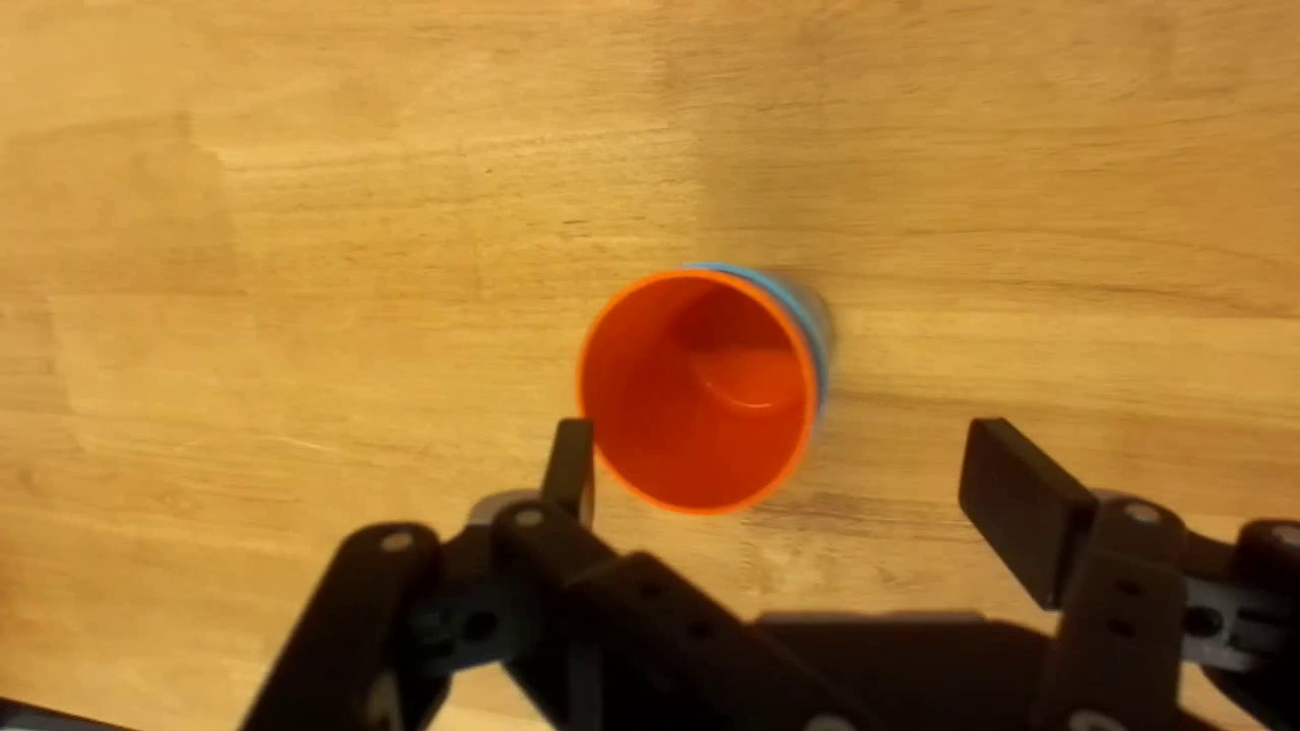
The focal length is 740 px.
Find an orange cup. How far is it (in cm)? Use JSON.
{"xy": [700, 390], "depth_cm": 32.0}
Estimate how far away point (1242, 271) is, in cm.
26.4
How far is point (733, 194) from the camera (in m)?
0.314
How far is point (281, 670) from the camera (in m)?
0.084
